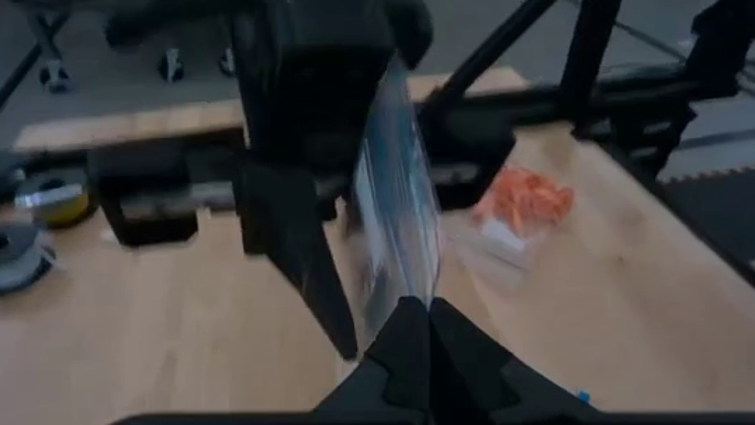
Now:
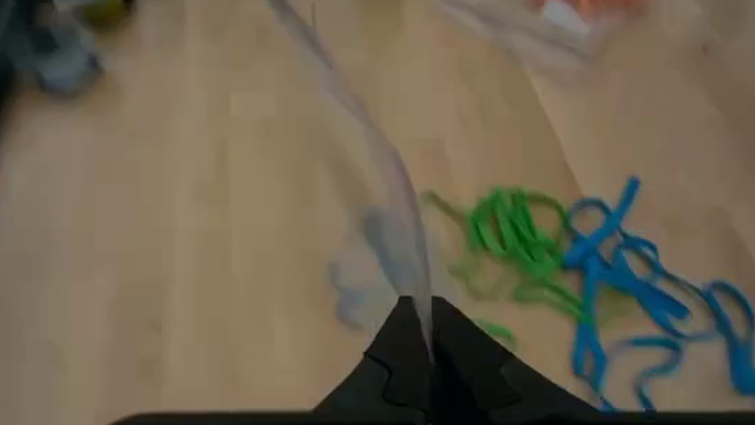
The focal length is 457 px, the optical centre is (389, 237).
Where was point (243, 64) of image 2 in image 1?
[202, 268]
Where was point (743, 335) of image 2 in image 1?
out of view
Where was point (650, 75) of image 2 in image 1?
[580, 286]
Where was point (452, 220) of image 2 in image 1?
out of view
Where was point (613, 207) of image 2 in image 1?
hidden
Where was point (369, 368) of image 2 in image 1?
on the gripper
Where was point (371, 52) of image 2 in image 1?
hidden
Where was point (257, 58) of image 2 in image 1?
[216, 263]
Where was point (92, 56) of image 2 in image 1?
[44, 257]
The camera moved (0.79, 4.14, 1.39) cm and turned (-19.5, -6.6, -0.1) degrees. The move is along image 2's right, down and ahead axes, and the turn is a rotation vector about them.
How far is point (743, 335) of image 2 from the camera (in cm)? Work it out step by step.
Same point in image 1: out of view, so can't triangulate
Depth by eye ≈ 27.1 cm
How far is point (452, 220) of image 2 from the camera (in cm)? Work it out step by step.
Same point in image 1: out of view, so can't triangulate
Depth by eye ≈ 32.5 cm
